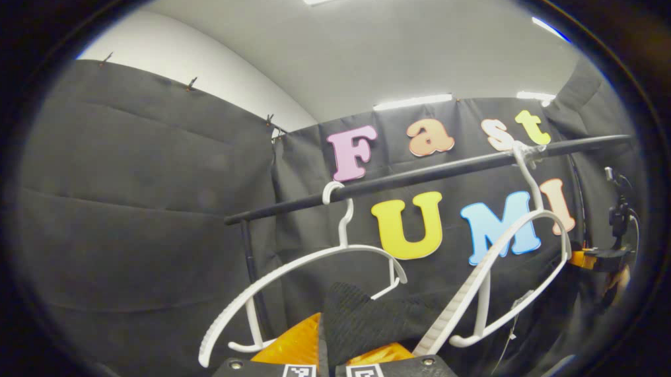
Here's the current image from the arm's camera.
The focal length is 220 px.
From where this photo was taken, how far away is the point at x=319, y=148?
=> 1241 mm
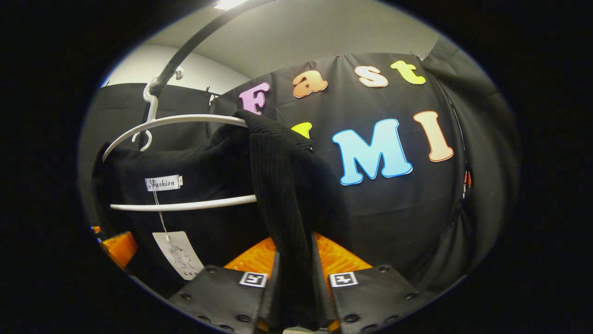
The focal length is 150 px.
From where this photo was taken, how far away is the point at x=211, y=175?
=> 131 mm
